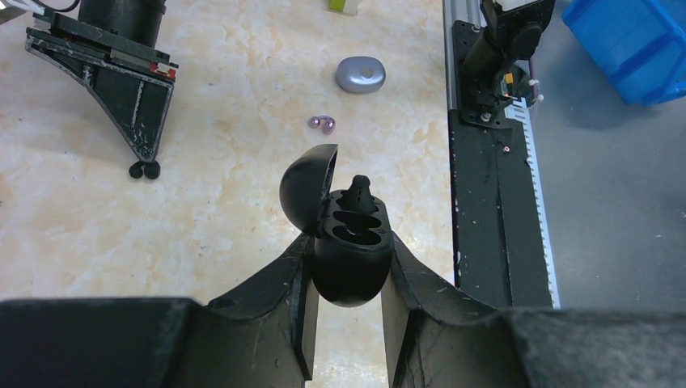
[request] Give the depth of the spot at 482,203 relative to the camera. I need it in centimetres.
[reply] Along the camera's viewing axis, the spot at 482,203 is 43.1 centimetres out.
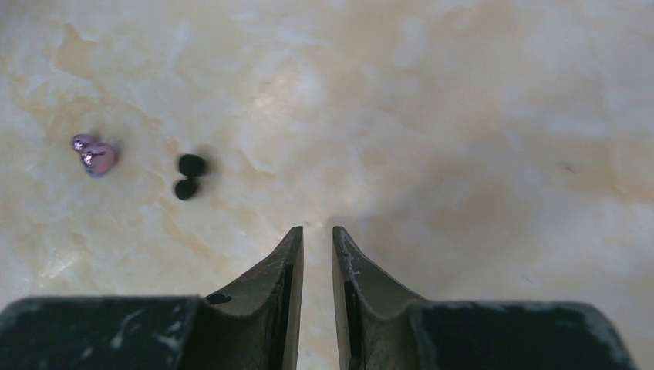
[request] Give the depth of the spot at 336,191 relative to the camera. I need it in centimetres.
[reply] Along the camera's viewing axis, the spot at 336,191 is 17.8 centimetres out.
